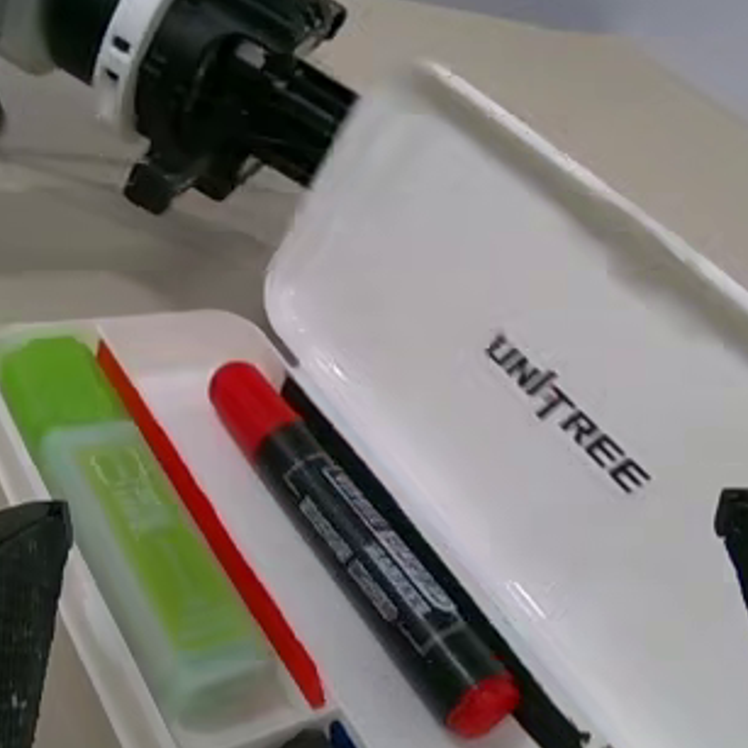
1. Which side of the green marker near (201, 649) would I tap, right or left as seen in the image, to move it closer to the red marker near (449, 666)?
left
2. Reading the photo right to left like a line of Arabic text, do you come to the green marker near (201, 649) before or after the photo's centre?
after
